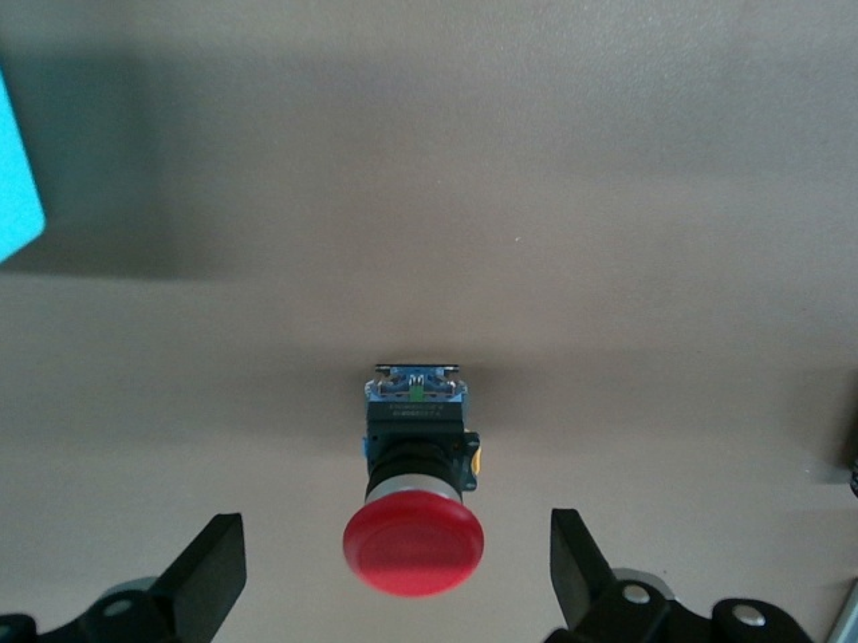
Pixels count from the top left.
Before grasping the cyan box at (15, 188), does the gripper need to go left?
Yes.
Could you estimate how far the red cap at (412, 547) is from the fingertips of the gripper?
Around 1.4 cm.
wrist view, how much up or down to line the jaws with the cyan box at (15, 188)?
Up 10.4 cm.
